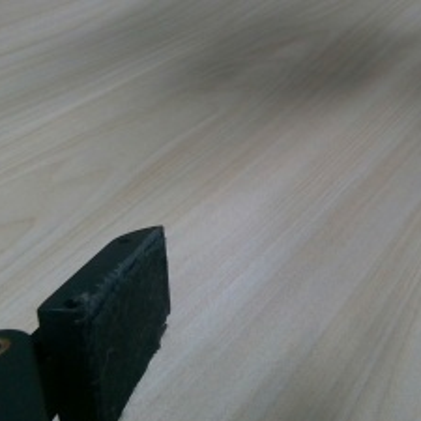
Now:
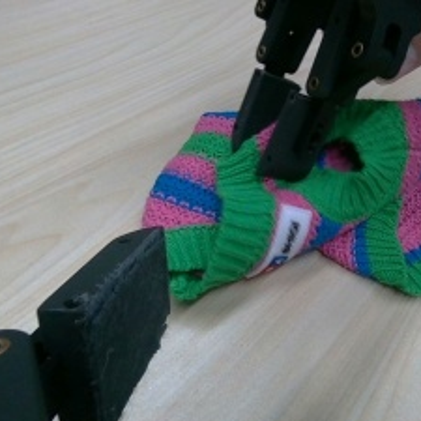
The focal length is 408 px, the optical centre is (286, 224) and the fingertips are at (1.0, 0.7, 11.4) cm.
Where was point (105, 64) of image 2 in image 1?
[82, 33]
